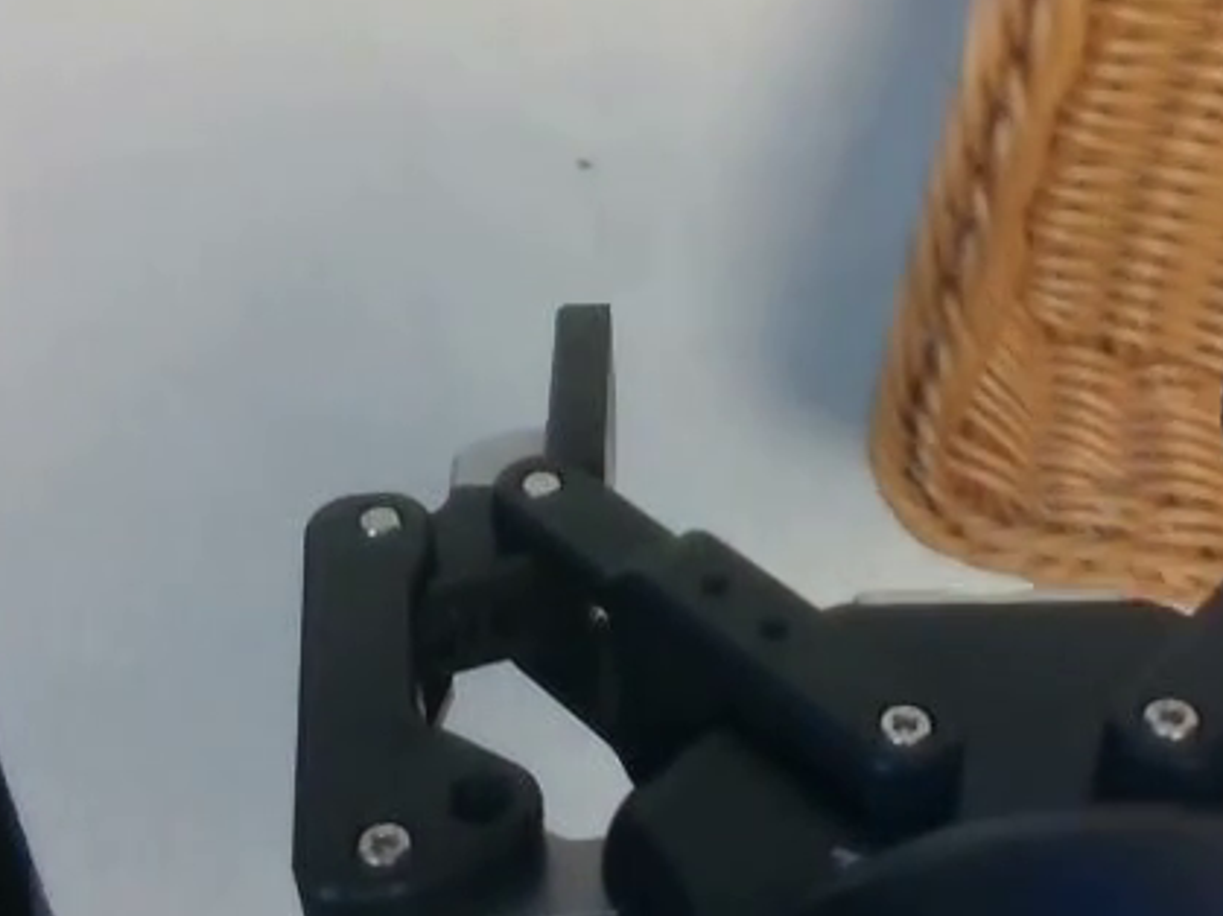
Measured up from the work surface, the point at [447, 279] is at 0.0 inches.
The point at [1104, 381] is 0.7 inches above the work surface.
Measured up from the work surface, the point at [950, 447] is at 2.2 inches.
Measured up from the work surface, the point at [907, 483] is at 2.6 inches.
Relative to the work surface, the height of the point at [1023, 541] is 2.6 inches.
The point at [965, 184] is 2.6 inches above the work surface.
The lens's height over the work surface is 14.5 inches.
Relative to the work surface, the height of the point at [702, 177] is 0.0 inches.
